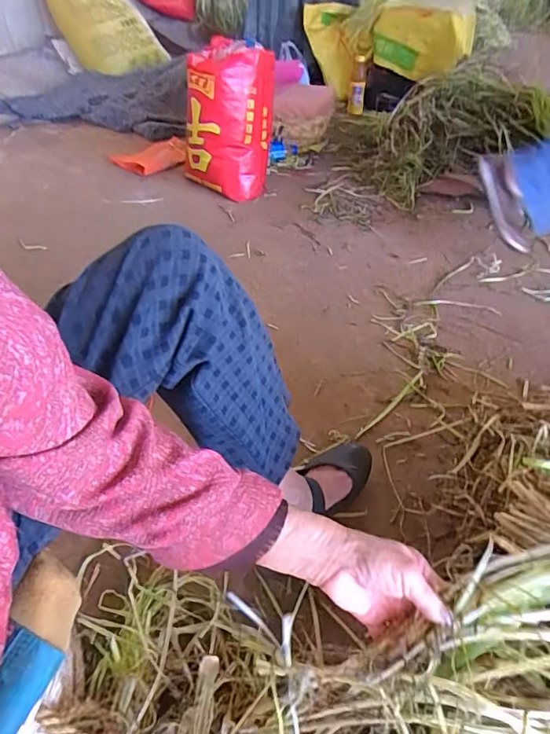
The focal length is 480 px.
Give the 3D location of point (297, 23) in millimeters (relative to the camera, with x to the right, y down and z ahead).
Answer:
(105, -1609, 2233)

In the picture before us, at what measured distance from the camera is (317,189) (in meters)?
1.526

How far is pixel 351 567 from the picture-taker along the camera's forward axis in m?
0.378

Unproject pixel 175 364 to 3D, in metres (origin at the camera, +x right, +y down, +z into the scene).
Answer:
(-0.095, -0.003, 0.457)

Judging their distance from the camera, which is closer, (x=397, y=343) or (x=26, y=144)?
(x=397, y=343)

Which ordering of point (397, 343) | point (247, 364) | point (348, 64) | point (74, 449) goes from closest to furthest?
point (74, 449), point (247, 364), point (397, 343), point (348, 64)

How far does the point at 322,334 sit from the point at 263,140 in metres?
0.775

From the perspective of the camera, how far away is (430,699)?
37.5cm

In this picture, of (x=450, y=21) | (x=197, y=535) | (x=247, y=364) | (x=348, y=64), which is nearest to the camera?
(x=197, y=535)

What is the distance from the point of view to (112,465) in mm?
320

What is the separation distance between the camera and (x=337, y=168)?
163.7cm

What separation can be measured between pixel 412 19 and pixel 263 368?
2.056 meters

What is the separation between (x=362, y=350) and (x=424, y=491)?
33.5 centimetres

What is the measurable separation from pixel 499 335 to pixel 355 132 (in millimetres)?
1283

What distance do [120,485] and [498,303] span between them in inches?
38.95

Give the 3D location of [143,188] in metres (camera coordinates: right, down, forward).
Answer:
(-0.423, -0.574, 1.533)

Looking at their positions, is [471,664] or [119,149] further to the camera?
[119,149]

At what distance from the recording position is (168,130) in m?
1.794

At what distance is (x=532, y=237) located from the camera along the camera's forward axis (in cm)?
126.5

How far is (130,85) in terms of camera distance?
2.126 meters

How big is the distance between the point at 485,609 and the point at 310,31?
255.9 centimetres

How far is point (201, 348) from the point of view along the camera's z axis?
462 mm

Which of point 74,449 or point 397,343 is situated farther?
point 397,343
